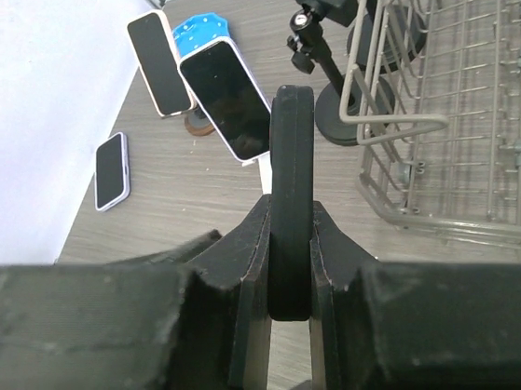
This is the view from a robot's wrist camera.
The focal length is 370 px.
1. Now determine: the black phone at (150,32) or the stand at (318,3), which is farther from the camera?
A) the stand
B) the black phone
B
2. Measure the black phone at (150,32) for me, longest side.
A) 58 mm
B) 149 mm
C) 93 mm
B
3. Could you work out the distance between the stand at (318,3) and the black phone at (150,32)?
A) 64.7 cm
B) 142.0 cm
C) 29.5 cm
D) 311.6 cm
C
